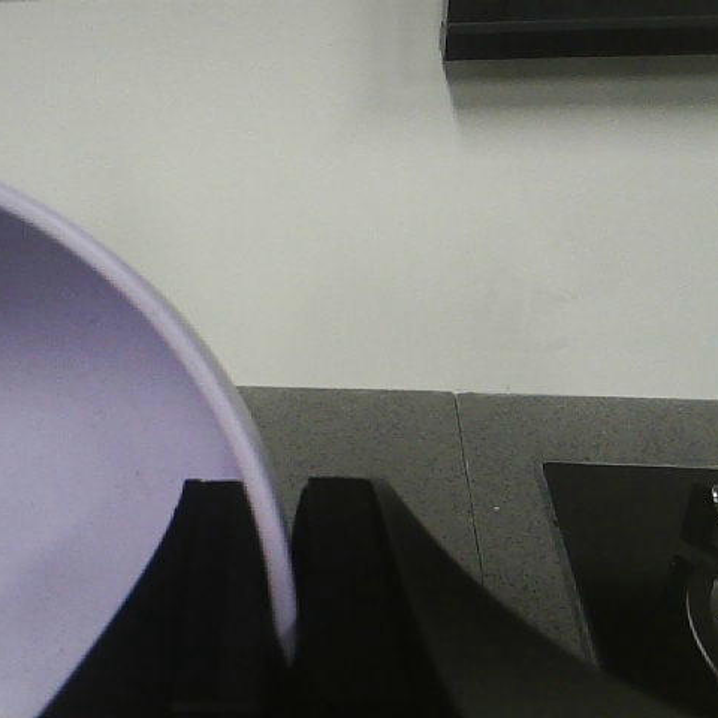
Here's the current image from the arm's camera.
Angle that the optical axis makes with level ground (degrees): 32 degrees
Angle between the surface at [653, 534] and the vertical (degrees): 89 degrees
